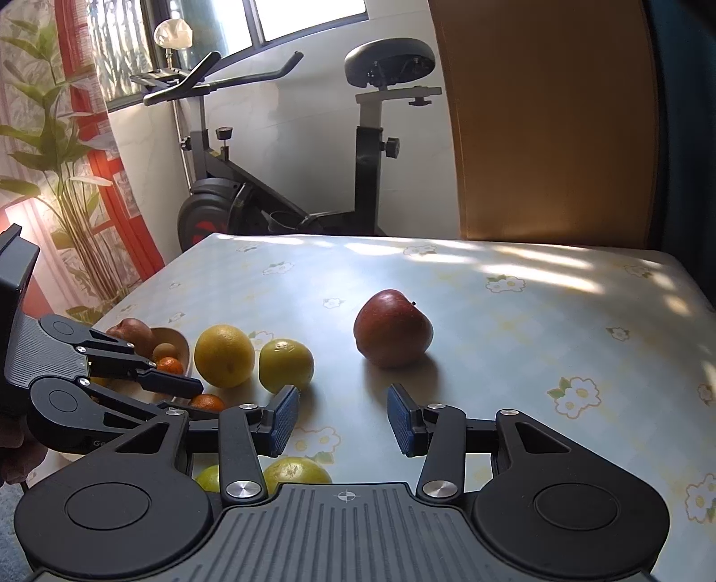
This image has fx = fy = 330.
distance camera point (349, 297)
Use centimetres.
approximately 37.5 centimetres
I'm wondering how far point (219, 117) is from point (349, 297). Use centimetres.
approximately 119.2 centimetres
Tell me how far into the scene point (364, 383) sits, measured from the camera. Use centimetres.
approximately 27.0 centimetres
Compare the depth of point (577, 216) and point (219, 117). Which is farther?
point (219, 117)
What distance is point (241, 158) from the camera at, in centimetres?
approximately 121.6 centimetres
